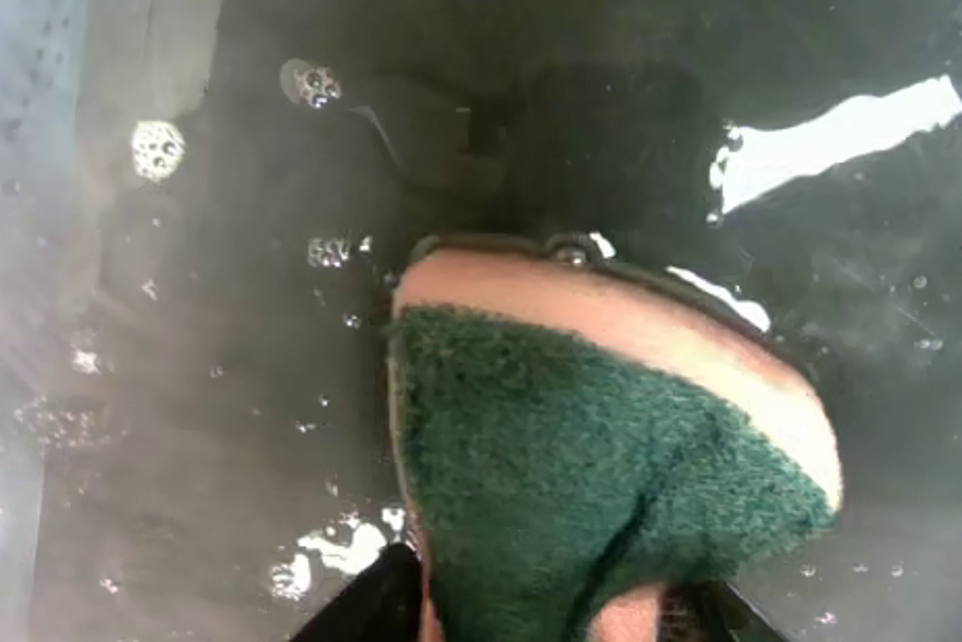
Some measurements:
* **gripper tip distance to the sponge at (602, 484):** 0.8 in
